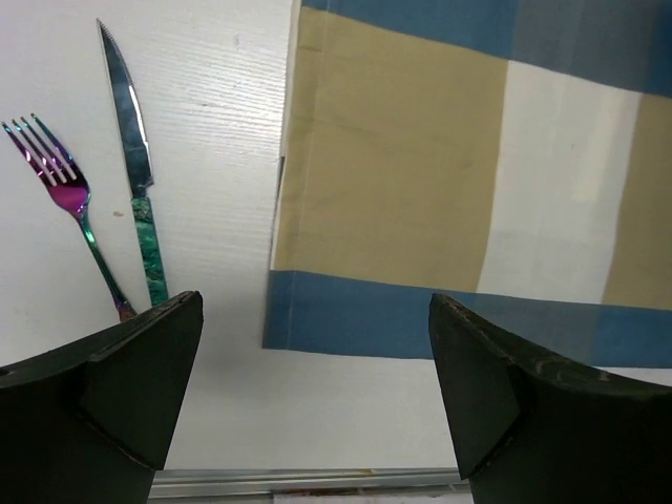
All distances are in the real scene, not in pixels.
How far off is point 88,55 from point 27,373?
28.0cm

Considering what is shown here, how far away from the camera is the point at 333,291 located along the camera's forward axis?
1.112 feet

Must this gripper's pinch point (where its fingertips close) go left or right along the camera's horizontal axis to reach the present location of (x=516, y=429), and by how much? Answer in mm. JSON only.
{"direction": "right", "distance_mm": 42}

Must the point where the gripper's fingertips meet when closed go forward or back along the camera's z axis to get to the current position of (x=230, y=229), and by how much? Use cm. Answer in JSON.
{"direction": "forward", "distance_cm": 16.8}

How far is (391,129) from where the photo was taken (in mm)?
326

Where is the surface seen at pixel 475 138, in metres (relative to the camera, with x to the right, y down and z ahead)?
(0.122, -0.098, 0.340)

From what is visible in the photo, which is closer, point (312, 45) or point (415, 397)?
point (312, 45)

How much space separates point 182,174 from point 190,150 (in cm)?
1.9

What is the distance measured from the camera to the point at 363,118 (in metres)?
0.320

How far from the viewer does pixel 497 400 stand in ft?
0.289

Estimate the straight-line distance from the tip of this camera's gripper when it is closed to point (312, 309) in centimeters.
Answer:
19.1

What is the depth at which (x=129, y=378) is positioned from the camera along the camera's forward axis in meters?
0.097

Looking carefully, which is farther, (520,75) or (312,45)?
(520,75)

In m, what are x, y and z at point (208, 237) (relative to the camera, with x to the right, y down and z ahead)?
(-0.092, -0.014, 0.316)

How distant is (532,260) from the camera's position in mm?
370

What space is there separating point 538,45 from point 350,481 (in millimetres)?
413

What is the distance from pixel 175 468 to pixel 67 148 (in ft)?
0.873

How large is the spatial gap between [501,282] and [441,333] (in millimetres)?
263

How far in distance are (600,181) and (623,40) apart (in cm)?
12.1

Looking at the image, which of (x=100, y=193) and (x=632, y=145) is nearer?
(x=100, y=193)

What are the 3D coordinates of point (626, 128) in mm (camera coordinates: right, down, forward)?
(270, -115, 369)

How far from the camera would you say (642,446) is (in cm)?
5.2

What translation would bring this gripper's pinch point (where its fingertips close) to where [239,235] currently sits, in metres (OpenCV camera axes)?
(-0.063, -0.032, 0.170)

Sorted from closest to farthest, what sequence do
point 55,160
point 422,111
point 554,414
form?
point 554,414
point 55,160
point 422,111

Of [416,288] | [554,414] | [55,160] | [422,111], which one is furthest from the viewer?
[416,288]

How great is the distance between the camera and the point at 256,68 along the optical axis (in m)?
0.301

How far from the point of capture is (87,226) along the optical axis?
0.297 m
